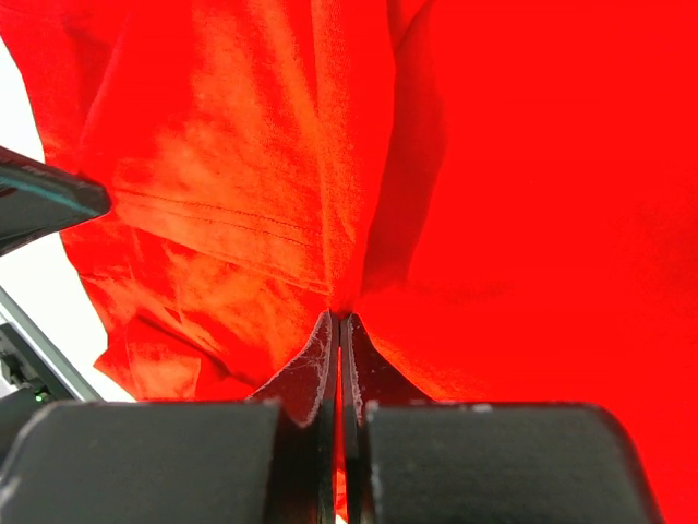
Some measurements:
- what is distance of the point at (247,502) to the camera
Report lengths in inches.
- Somewhere near 1.2 in.
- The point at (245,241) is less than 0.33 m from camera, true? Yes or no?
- Yes.
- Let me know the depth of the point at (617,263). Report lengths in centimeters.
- Close to 11.3 cm.
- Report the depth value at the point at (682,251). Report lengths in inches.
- Roughly 4.1 in from the viewpoint.
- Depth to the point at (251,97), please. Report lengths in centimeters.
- 15.8 cm.
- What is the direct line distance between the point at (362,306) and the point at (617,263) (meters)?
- Straight line: 0.083 m.
